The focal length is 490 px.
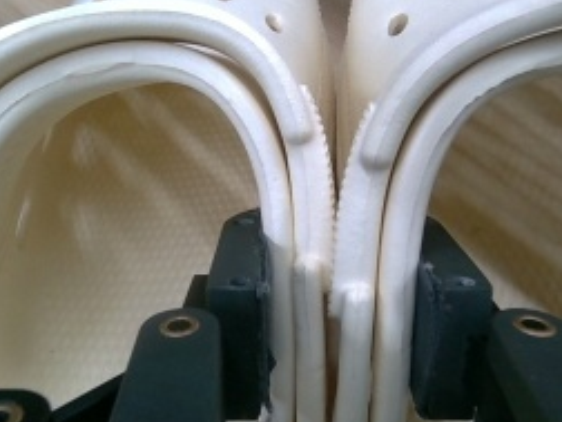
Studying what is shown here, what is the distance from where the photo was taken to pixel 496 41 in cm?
7.8

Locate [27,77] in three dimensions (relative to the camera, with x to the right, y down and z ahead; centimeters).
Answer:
(-4.8, -2.5, 9.3)

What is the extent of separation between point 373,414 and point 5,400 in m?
0.058

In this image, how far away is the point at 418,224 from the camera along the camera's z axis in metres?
0.083

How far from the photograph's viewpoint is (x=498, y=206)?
0.587ft

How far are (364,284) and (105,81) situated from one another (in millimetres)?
62

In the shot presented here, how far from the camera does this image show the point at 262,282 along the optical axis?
79 millimetres

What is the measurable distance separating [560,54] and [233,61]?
57 millimetres

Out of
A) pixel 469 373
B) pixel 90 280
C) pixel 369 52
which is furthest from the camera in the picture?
pixel 90 280

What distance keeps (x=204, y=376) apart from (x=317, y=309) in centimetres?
3.2

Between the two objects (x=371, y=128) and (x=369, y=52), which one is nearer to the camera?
(x=371, y=128)

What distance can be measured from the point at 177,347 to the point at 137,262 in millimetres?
130

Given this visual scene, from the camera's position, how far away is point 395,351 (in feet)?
0.270

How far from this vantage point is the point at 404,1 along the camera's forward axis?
12.1 centimetres

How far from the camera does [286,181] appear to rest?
91mm

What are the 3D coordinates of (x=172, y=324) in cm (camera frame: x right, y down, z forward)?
(-1.6, 1.7, 7.3)

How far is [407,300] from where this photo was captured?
3.23 inches

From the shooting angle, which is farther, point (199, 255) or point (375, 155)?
point (199, 255)

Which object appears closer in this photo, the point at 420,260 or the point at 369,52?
the point at 420,260

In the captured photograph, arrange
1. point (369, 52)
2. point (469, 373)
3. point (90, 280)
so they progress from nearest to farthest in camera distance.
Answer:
point (469, 373) < point (369, 52) < point (90, 280)

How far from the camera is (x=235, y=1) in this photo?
127 millimetres

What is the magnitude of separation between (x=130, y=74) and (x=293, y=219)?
0.041m

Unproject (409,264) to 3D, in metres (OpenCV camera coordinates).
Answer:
(0.022, 0.009, 0.082)
